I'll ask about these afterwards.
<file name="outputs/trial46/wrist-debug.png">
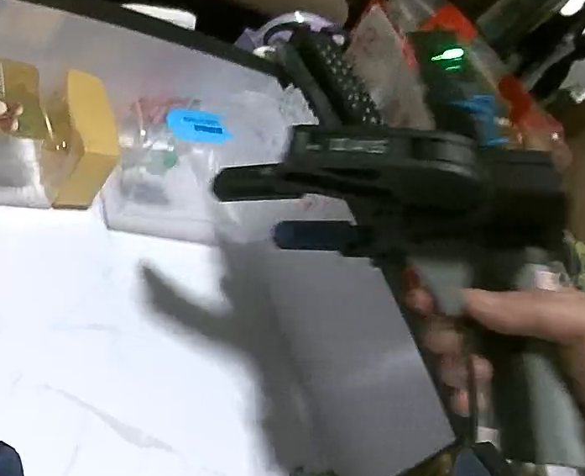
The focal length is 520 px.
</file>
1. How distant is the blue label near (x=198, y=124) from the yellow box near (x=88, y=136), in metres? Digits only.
0.079
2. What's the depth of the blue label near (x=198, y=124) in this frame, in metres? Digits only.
0.352
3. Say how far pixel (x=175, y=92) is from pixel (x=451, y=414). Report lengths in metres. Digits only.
0.307
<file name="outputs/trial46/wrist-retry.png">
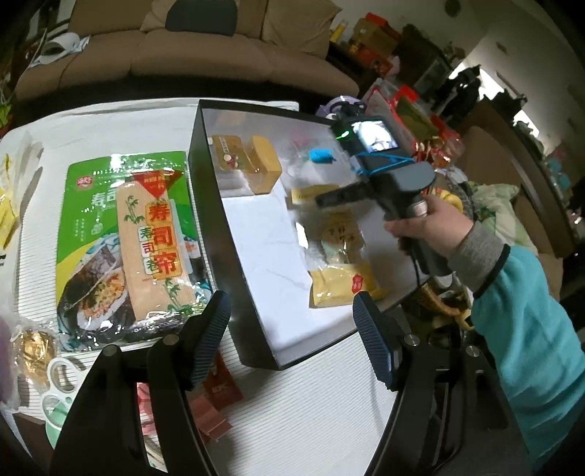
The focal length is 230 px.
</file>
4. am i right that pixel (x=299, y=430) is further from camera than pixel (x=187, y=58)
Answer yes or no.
No.
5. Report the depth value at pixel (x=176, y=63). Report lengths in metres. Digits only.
0.580
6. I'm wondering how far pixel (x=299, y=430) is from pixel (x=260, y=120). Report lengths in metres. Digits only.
0.441
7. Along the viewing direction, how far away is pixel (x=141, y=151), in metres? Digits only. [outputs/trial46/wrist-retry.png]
0.299
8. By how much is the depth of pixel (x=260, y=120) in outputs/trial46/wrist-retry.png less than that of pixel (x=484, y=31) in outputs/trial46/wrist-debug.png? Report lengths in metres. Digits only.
2.087
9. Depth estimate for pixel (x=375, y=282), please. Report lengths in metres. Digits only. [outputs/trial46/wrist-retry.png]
0.379
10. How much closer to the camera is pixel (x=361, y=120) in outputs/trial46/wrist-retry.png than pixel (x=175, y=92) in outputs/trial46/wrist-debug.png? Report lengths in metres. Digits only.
0.141
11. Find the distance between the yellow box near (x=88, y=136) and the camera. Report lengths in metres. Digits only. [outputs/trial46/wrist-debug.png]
0.305
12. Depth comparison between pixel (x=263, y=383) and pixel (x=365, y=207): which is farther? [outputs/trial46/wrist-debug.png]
pixel (x=263, y=383)
